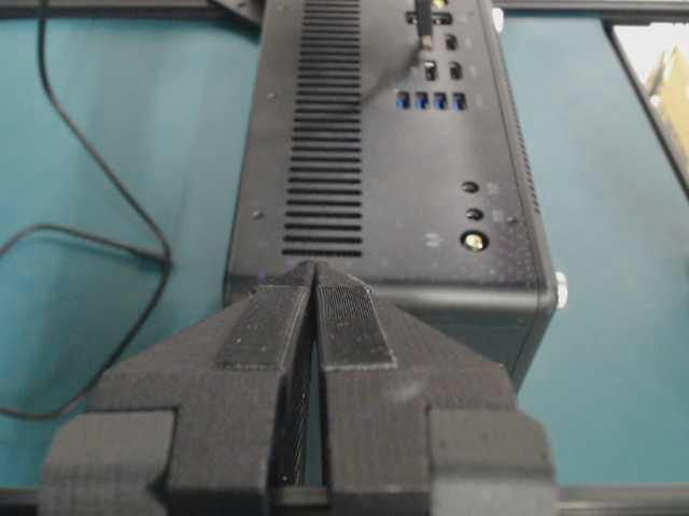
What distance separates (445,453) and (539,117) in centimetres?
56.7

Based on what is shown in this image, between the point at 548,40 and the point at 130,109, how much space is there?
1.333 feet

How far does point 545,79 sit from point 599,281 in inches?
9.33

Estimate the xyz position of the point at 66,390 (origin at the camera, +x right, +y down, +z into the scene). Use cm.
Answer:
(-16.2, 8.4, 41.8)

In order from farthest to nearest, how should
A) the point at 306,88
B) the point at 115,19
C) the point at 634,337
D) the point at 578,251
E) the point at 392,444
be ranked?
the point at 115,19
the point at 578,251
the point at 634,337
the point at 306,88
the point at 392,444

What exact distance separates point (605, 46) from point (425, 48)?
0.42m

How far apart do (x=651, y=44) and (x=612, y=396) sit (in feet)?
1.37

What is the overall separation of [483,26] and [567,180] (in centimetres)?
24.0

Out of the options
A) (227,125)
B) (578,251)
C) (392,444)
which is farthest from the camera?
(227,125)

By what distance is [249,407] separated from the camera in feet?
0.27

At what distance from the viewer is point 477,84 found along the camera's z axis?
1.025ft

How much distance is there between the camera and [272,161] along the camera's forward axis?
10.92 inches

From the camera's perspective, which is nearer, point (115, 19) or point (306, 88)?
point (306, 88)

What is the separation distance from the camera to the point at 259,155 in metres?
0.28

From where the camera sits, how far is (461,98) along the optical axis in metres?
0.31

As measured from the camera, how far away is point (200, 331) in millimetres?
104

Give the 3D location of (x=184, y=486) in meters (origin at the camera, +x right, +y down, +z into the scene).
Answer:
(-0.016, 0.025, 0.072)

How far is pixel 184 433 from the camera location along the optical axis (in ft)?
0.26

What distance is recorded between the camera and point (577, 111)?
0.60m

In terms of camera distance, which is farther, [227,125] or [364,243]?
[227,125]

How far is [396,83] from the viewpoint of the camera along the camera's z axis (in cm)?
31.2

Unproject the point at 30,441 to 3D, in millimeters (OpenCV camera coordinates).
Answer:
(-175, 109, 396)

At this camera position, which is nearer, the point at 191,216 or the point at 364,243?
the point at 364,243
